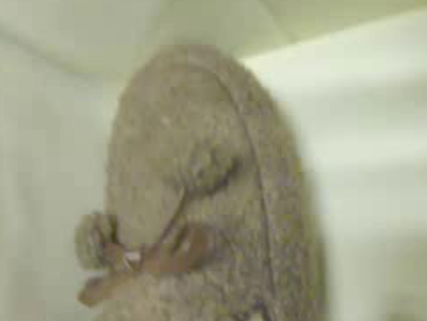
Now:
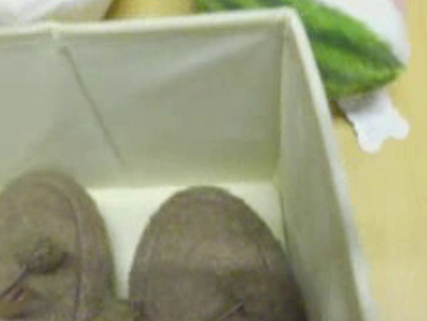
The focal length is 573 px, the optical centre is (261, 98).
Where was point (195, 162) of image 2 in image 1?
out of view
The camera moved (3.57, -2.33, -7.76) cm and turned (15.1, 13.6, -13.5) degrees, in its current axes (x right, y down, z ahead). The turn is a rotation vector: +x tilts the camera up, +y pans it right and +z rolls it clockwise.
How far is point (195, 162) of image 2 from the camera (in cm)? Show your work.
Same point in image 1: out of view, so can't triangulate
Estimated depth ≈ 31.2 cm
